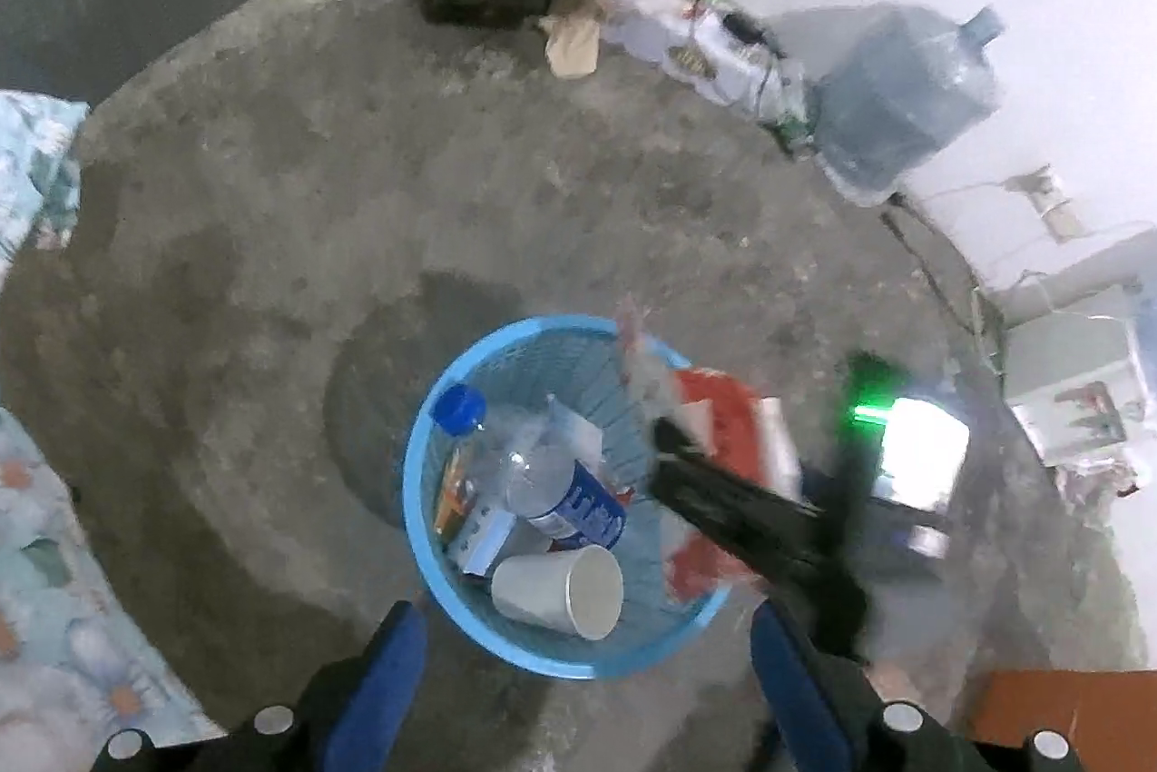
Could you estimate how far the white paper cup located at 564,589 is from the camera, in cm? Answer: around 39.8 cm
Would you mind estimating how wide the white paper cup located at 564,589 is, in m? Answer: around 0.060 m
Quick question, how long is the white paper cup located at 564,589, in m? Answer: around 0.105 m
